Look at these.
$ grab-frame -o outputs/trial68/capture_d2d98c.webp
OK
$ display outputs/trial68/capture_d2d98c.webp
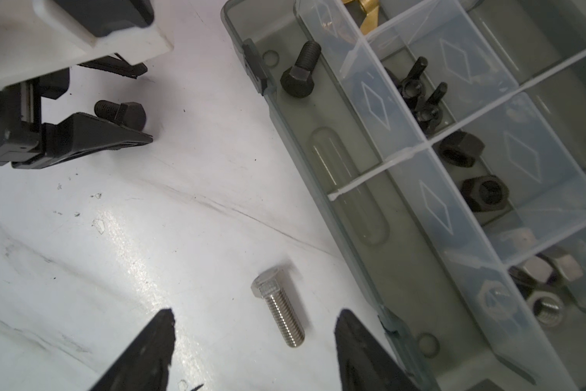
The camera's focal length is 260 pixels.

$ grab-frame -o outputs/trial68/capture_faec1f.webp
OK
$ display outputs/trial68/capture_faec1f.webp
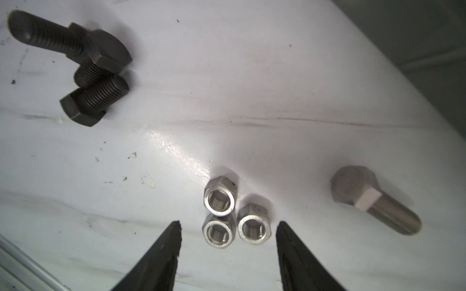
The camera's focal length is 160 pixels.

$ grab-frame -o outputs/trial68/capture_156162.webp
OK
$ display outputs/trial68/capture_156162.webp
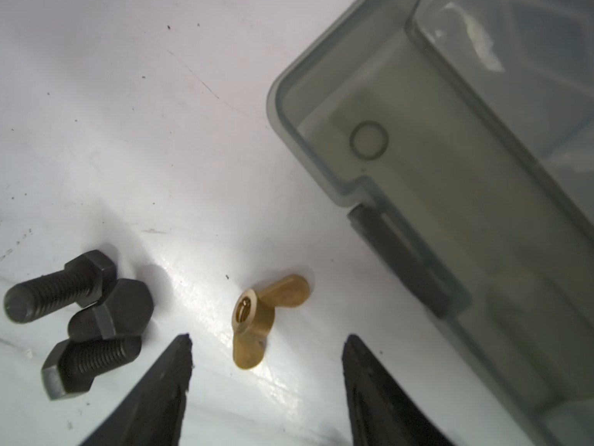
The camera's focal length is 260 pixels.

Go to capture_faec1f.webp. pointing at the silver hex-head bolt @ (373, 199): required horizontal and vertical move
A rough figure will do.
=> Move 79 mm to the right and 21 mm up.
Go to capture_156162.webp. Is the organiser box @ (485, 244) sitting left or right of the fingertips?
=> Looks like right.
